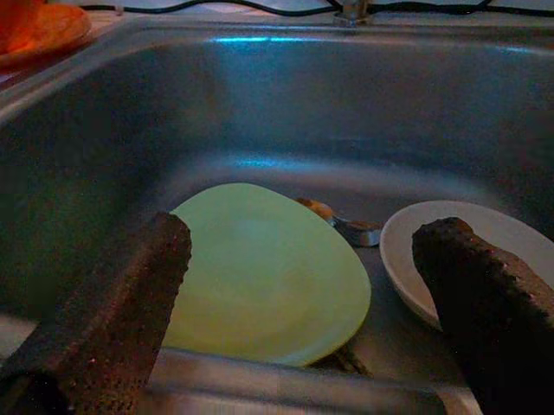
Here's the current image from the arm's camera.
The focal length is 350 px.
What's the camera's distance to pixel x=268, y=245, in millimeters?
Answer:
346mm
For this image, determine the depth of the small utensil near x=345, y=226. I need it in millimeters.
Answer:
388mm
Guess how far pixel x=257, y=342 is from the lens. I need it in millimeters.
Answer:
266mm
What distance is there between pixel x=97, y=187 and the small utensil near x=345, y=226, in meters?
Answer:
0.252m
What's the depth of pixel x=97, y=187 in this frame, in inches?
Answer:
12.1in
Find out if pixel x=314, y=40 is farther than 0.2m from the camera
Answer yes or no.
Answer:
yes
